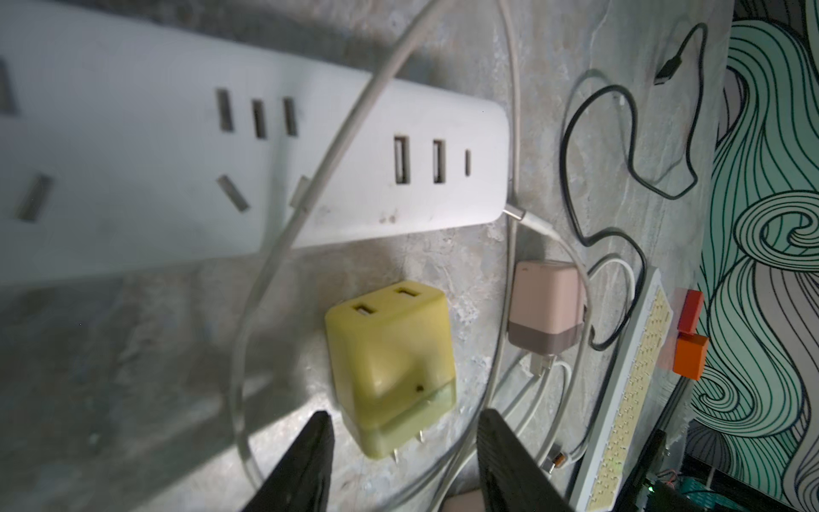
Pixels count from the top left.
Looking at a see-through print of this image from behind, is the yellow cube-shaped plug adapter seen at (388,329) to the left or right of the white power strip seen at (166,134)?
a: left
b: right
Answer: a
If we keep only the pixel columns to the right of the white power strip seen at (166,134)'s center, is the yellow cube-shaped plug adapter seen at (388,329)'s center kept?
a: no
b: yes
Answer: b
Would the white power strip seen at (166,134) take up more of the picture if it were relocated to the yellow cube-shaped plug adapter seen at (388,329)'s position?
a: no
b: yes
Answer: a
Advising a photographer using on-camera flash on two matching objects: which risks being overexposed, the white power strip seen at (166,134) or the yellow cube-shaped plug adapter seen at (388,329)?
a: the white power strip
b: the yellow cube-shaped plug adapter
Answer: a
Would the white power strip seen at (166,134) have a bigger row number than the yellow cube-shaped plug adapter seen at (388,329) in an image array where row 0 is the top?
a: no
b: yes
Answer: a
